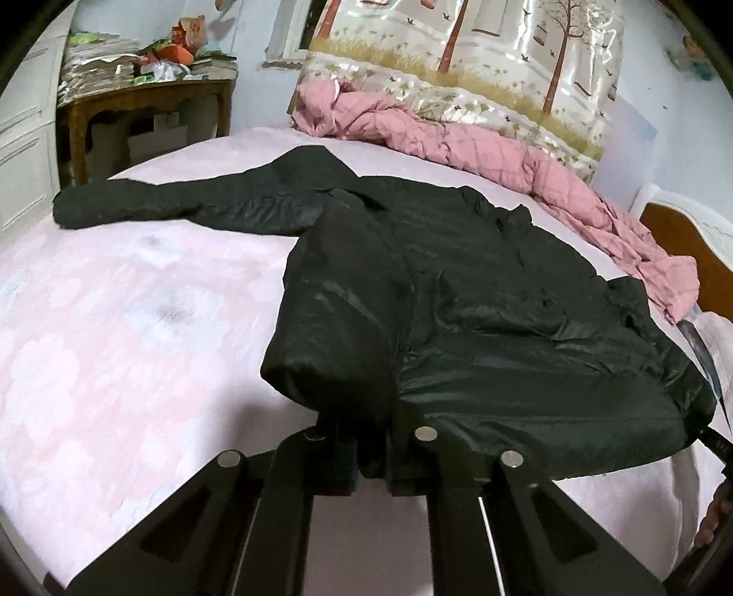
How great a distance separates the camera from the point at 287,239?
26.2cm

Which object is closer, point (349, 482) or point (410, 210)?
point (349, 482)

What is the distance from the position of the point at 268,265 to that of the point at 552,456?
0.256 m

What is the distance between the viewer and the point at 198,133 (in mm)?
1066

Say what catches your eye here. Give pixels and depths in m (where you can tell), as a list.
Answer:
- black jacket (481, 298): 0.230 m
- bed (115, 321)

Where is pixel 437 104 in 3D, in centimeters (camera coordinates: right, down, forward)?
(31.5, -86.7, 94.8)

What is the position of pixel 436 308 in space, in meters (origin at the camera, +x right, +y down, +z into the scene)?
(0.056, 0.001, 0.213)

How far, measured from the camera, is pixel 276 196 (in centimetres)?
28.3

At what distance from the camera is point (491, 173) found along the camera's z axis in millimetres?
860

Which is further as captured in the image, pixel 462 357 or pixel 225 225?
pixel 225 225

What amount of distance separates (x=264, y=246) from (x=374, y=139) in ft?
2.618

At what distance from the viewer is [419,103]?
3.233 ft

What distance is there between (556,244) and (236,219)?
0.539 metres

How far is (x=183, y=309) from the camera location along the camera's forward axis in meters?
0.166

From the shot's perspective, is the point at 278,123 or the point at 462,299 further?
the point at 278,123

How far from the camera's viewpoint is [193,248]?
21.8 cm

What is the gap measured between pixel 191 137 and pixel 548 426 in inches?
66.69

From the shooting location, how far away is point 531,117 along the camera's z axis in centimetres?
86.3
